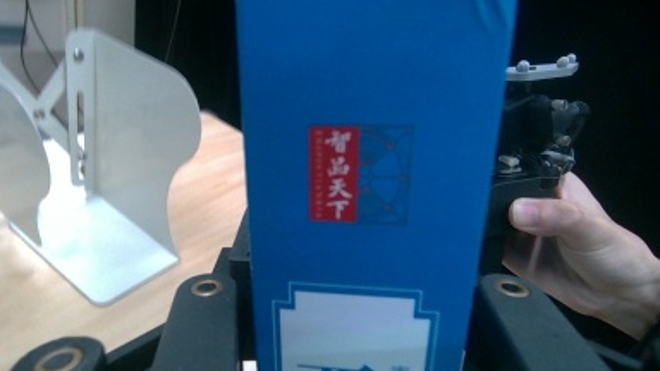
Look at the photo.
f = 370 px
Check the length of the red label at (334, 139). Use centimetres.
1.4 cm

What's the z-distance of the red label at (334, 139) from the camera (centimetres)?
5.5 cm

